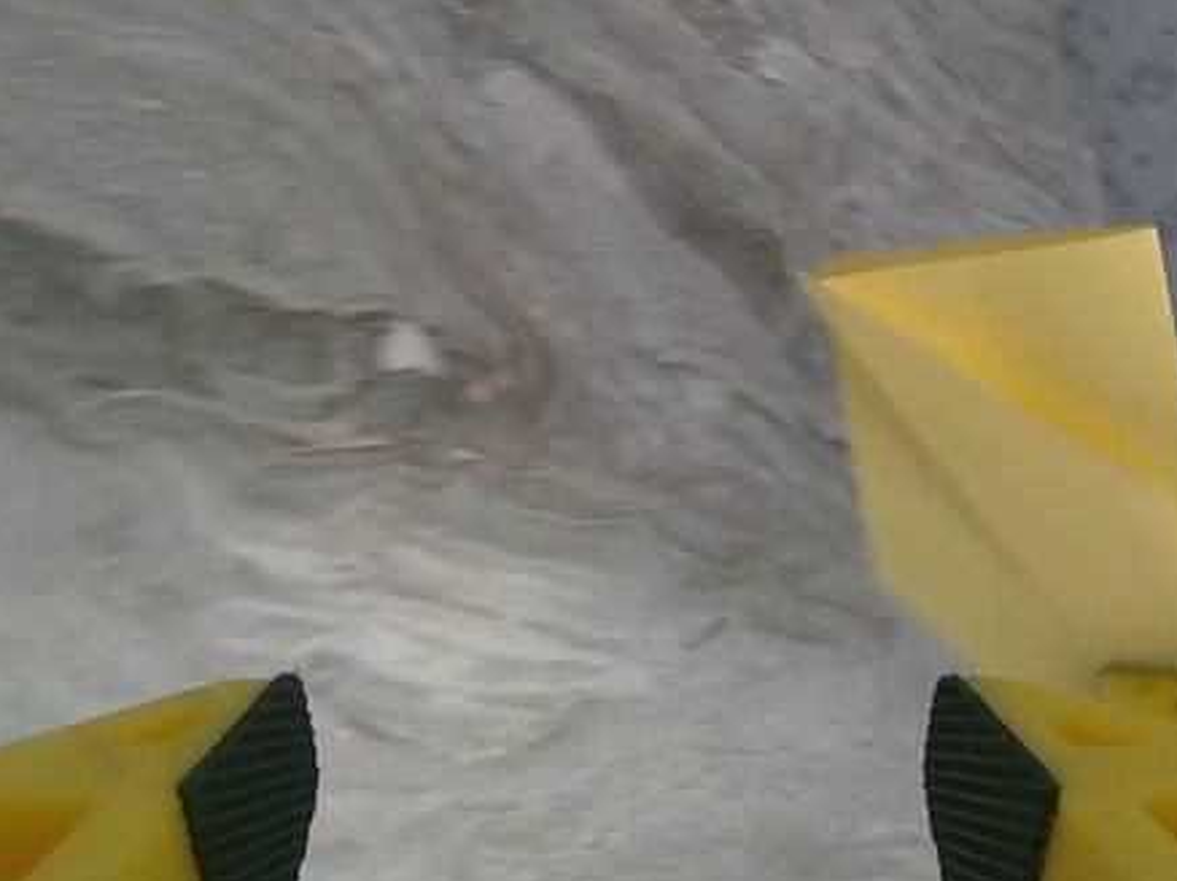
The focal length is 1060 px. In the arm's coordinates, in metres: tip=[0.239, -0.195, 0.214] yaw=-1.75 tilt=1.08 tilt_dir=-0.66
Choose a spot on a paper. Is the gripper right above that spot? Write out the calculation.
Paper: at (1008, 370)
Going straight down, the gripper lands at: (32, 803)
Offset right in the picture ≈ 0.158 m
Offset up in the picture ≈ 0.095 m
Picture right, in the arm's axes = (cos(yaw), sin(yaw)) = (cos(-1.75), sin(-1.75)) = (-0.178, -0.984)
Picture up, in the arm's axes = (-sin(yaw), cos(yaw)) = (0.984, -0.178)
Move = offset right * picture right + offset up * picture up = 0.158 * (-0.178, -0.984) + 0.095 * (0.984, -0.178) = (0.065, -0.172) m
New position = tip + move = (0.239, -0.195) + (0.065, -0.172) = (0.304, -0.367) m
Length of the move = sqrt(0.065^2 + (-0.172)^2) = 0.184 m
Lined up (within 0.02 m)? 0.184 >= 0.02, so no
